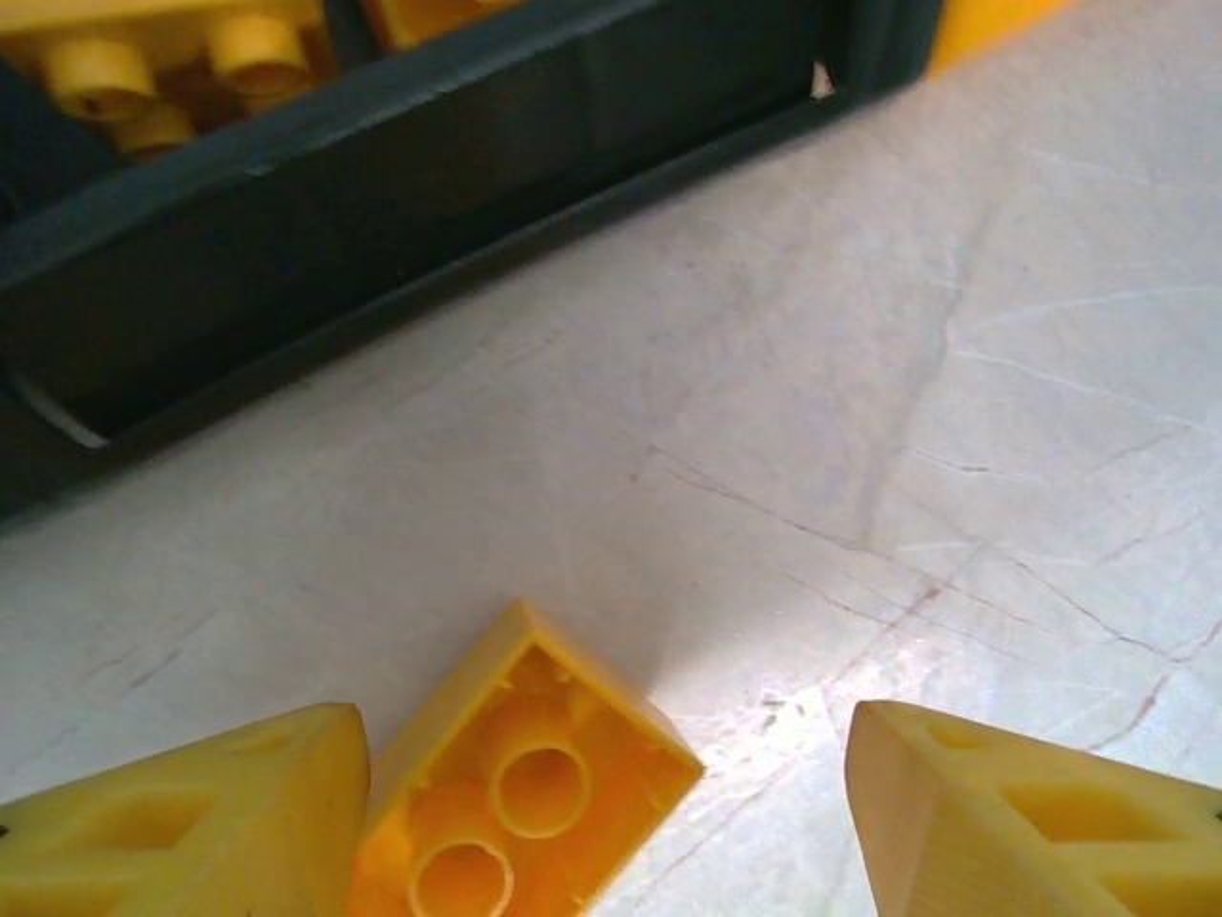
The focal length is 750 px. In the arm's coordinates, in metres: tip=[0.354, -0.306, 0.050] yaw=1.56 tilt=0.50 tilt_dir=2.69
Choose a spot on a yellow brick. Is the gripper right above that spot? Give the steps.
Yellow brick: at (526, 791)
Where the gripper would land: (594, 725)
Error right in the image ≈ -0.009 m
Error up in the image ≈ -0.009 m
Image right, in the arm's axes = (cos(yaw), sin(yaw)) = (cos(1.56), sin(1.56)) = (0.011, 1.000)
Image up, in the arm's axes = (-sin(yaw), cos(yaw)) = (-1.000, 0.011)
Move = error right * image right + error up * image up = -0.009 * (0.011, 1.000) + (-0.009) * (-1.000, 0.011) = (0.009, -0.009) m
Goal = tip + move = (0.354, -0.306) + (0.009, -0.009) = (0.363, -0.315) m
Length of the move = sqrt(0.009^2 + (-0.009)^2) = 0.013 m
Lined up (within 0.02 m)? 0.013 < 0.02, so yes
